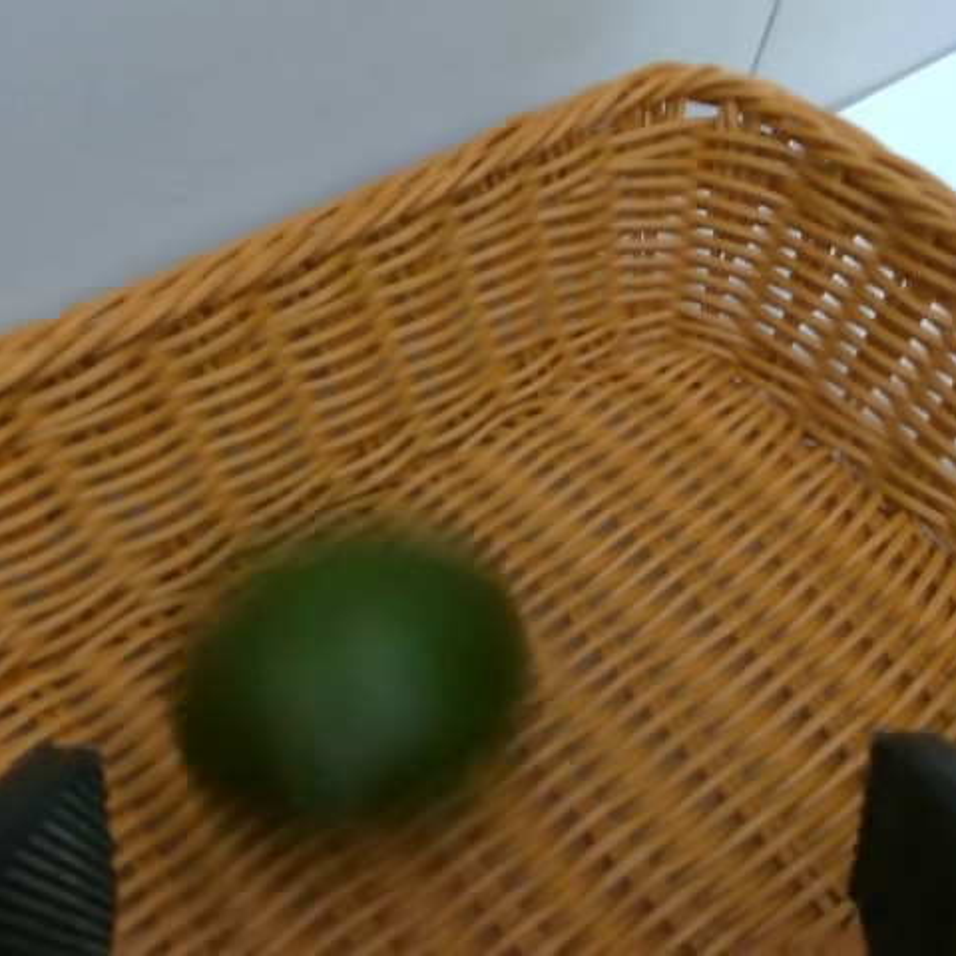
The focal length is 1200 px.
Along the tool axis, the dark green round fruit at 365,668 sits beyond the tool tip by 69 millimetres.
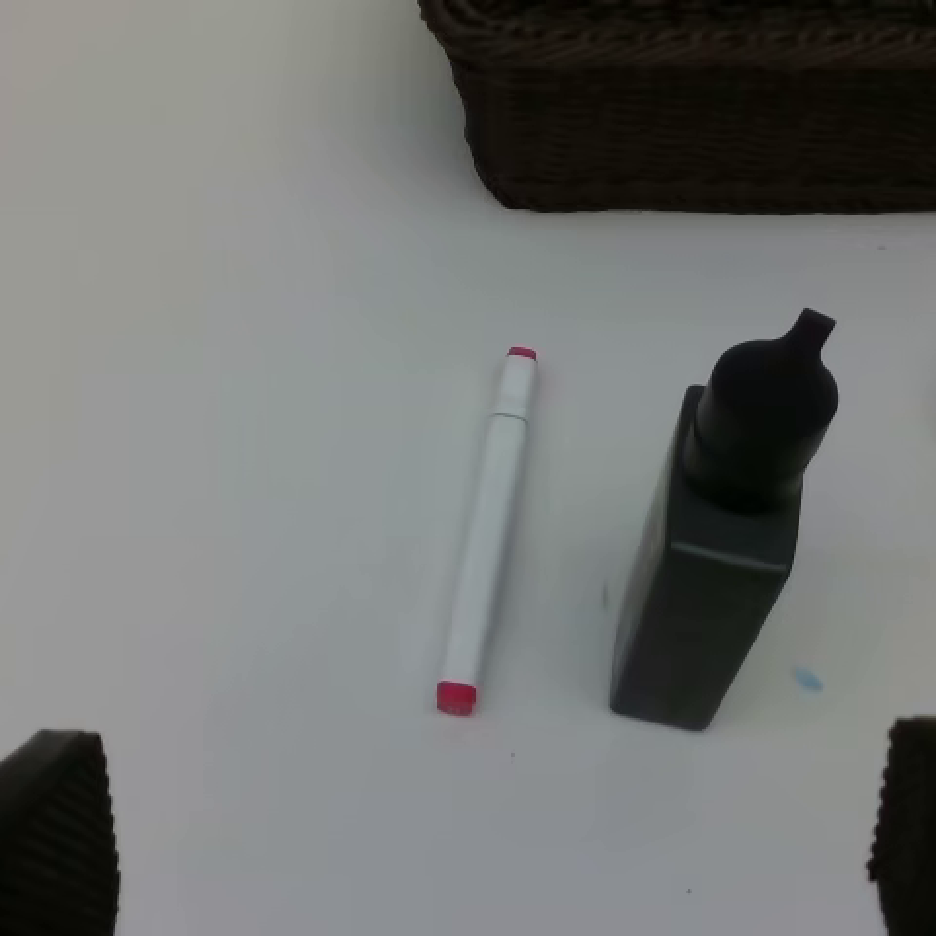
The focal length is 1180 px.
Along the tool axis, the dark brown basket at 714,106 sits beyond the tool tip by 394 millimetres.
